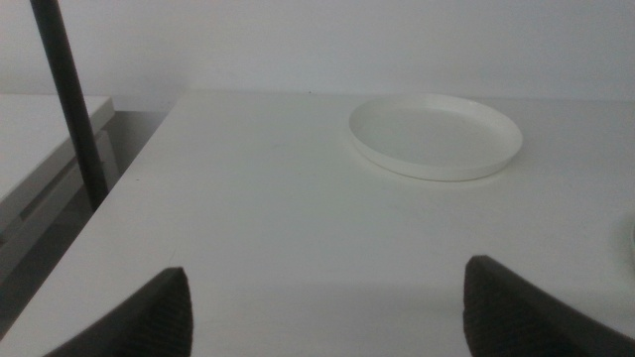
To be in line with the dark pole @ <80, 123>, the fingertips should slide 8.5in to the left.
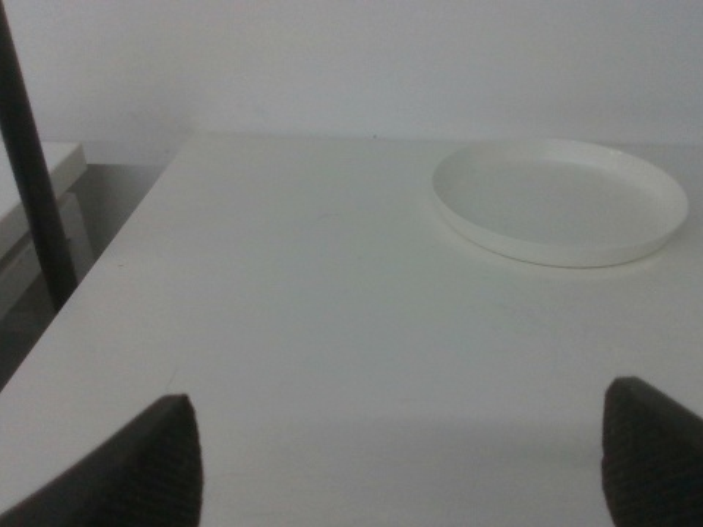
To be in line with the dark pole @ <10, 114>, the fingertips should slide 8.3in to the left.
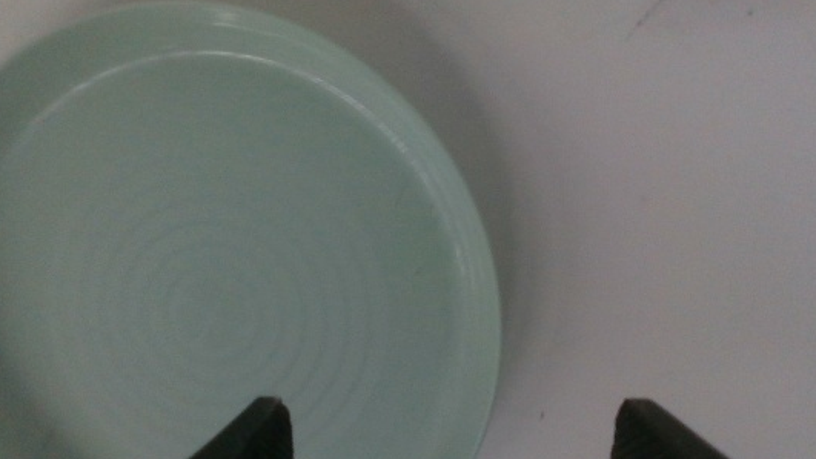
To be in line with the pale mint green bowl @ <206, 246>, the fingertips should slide 2.8in to the left.
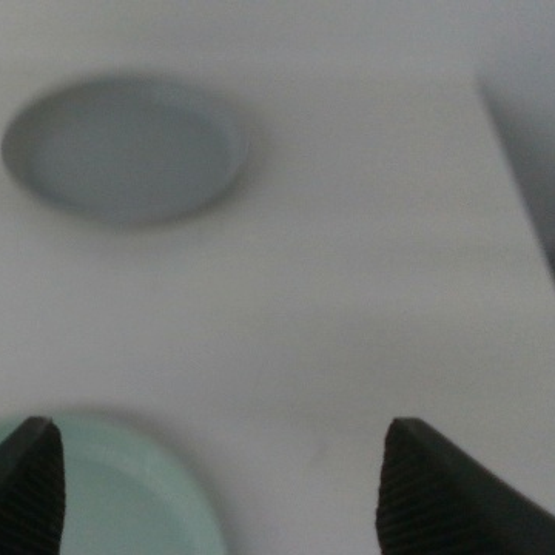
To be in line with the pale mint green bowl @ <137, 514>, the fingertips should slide 1.2in to the left.
